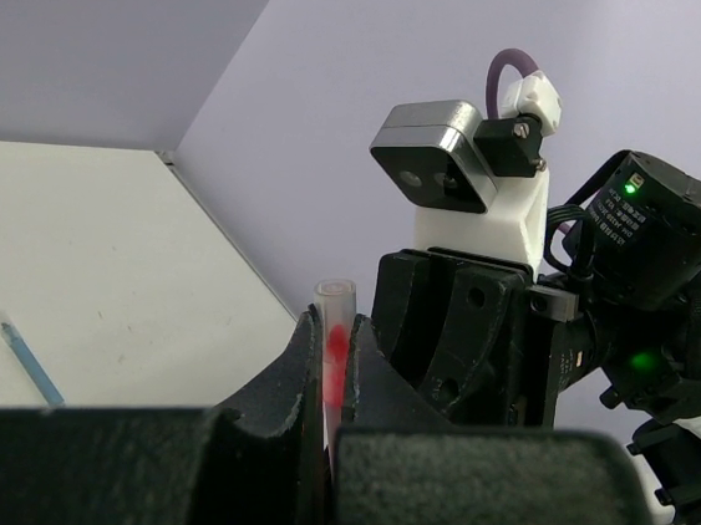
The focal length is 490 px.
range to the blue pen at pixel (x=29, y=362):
478 millimeters
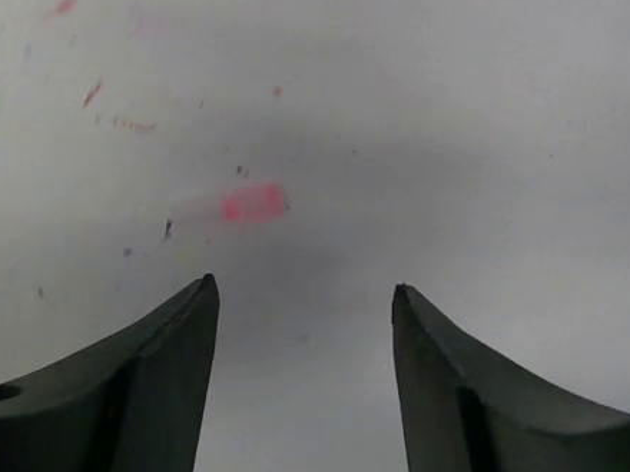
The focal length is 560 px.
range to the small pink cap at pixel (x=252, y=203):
213 millimeters
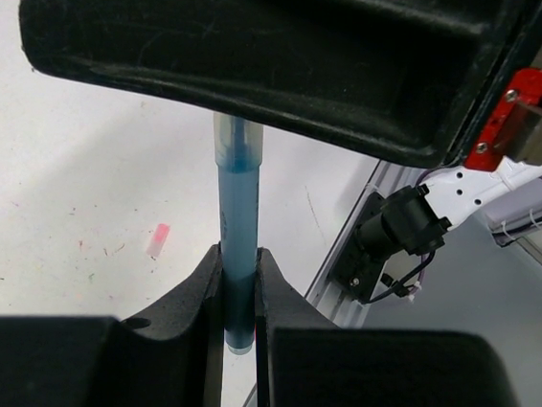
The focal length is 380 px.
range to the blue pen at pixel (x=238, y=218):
106 millimeters
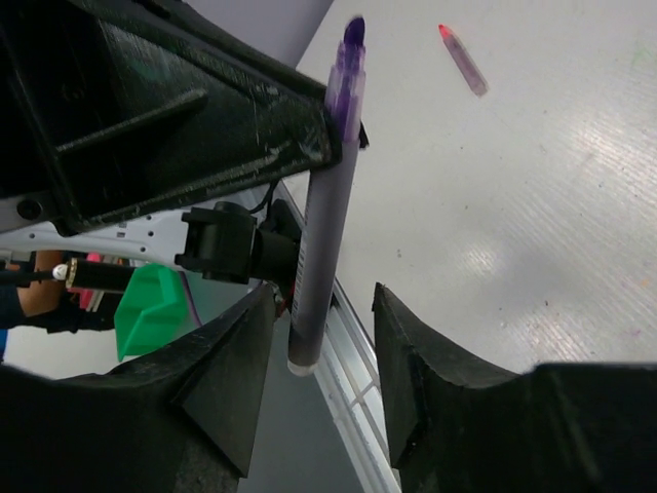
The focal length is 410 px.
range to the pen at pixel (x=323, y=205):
104 millimeters
